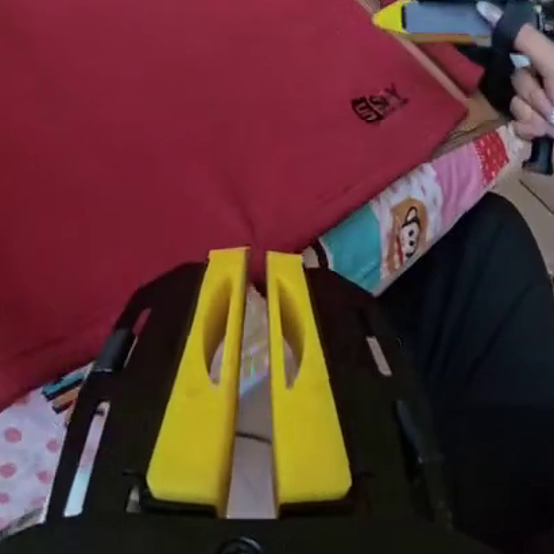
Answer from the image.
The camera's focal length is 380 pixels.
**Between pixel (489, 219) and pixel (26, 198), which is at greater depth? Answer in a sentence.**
It's pixel (489, 219).

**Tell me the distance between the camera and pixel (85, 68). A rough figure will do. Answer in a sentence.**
It's 22cm away.

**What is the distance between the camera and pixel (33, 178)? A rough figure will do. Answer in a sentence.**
It's roughly 19cm from the lens.

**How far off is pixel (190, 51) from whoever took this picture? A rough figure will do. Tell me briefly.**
About 27cm.

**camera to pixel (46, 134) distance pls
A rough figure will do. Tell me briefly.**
20cm from the camera.

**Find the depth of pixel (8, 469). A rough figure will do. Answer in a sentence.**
Pixel (8, 469) sits about 17cm away.

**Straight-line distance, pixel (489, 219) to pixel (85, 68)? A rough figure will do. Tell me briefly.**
About 46cm, straight-line.

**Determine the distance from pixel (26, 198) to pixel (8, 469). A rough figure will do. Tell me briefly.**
~16cm

